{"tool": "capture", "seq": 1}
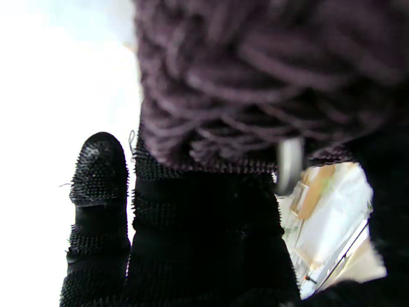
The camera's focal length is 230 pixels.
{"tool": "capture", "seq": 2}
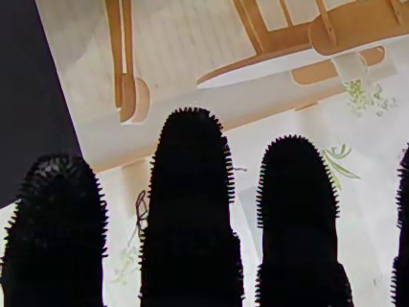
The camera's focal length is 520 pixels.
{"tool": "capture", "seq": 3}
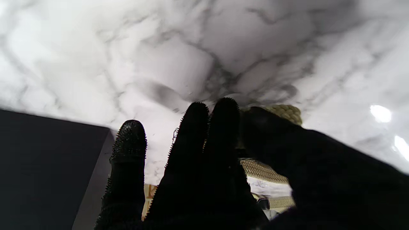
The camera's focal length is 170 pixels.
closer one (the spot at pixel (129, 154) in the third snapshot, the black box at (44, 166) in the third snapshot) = the spot at pixel (129, 154) in the third snapshot
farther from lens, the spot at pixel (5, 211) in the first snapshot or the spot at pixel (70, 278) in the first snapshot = the spot at pixel (5, 211) in the first snapshot
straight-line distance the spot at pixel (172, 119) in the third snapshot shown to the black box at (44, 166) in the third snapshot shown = 13.6 cm
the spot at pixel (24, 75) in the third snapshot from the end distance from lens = 36.4 cm
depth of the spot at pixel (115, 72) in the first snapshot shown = 42.1 cm
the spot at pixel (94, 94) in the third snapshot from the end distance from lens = 41.1 cm
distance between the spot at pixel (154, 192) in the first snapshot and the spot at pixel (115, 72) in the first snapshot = 40.3 cm
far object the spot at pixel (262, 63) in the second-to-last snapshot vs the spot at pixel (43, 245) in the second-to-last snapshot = the spot at pixel (262, 63) in the second-to-last snapshot
